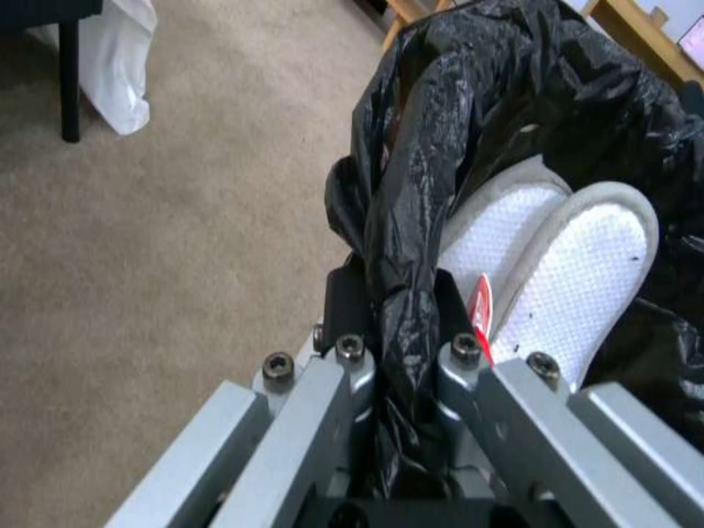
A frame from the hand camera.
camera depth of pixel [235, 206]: 761 millimeters.
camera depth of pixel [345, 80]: 1325 millimeters.
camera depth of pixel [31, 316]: 482 millimeters.
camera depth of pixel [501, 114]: 157 millimeters.
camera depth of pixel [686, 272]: 202 millimeters.
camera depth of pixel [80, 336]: 500 millimeters.
